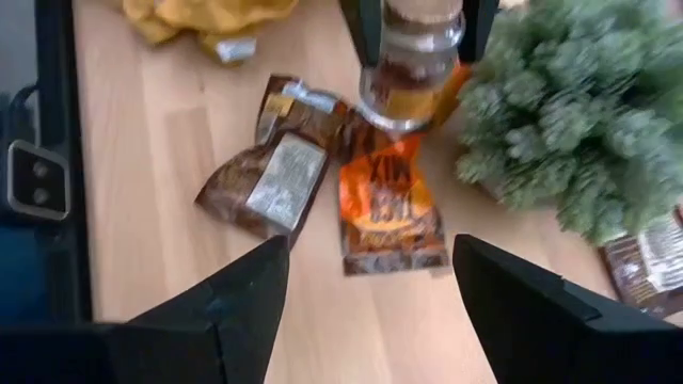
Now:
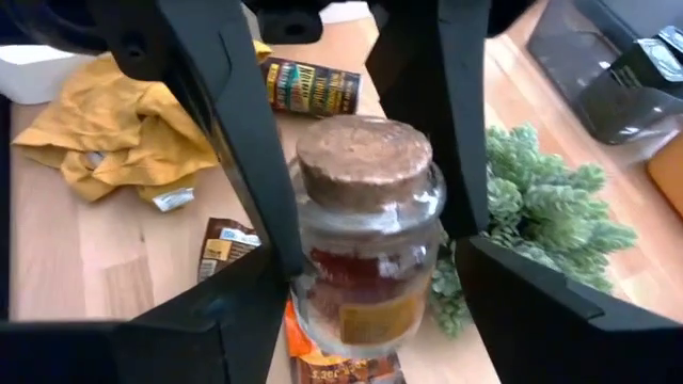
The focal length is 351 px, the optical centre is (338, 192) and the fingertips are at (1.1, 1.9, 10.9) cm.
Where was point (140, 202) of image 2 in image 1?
[200, 52]
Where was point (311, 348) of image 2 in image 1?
[361, 211]
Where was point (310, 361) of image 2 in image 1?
[360, 225]
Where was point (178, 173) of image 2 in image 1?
[242, 20]
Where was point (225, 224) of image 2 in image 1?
[286, 82]
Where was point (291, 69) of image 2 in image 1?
out of view
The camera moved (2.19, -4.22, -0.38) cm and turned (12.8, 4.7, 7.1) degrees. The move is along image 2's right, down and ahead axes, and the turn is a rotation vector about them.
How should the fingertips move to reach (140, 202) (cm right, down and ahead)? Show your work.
In image 1: (200, 52)
Lens distortion: small
Without the rotation = (200, 52) rotated by (-12.8, -4.7, -7.1) degrees = (163, 152)
Shift in y = 152 - 202 = -50 px
Pixels from centre = 152 - 192 = -40 px
Depth = (focal length · move down - pixels from centre · move ahead) / shift = (351 · (-4.22) - (-40) · (-0.38)) / (-50) = (-1481.22 - 15.2) / (-50) = -1496.42 / (-50) = 29.9 cm
Right of the camera ≈ -17.0 cm
Down from the camera ≈ 0.8 cm
From the fingertips = (right, down, depth) - fingertips = (-17.0, 0.8, 29.9) - (1.1, 1.9, 10.9) = (-18.1, -1.1, 19.0) cm
Between the fingers? no
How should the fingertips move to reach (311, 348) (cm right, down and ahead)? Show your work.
In image 1: (361, 211)
Lens distortion: small
Without the rotation = (361, 211) rotated by (-12.8, -4.7, -7.1) degrees = (340, 290)
Shift in y = 290 - 348 = -58 px
Pixels from centre = 290 - 192 = 98 px
Depth = (focal length · move down - pixels from centre · move ahead) / shift = (351 · (-4.22) - 98 · (-0.38)) / (-58) = (-1481.22 - (-37.24)) / (-58) = -1443.98 / (-58) = 24.9 cm
Right of the camera = (x - centre x) · depth / focal length = (311 - 338) · 24.9 / 351 = -1.9 cm
Down from the camera = (y - centre y) · depth / focal length = (348 - 192) · 24.9 / 351 = 11.1 cm
From the fingertips = (right, down, depth) - fingertips = (-1.9, 11.1, 24.9) - (1.1, 1.9, 10.9) = (-3.0, 9.2, 14.0) cm
Between the fingers? no
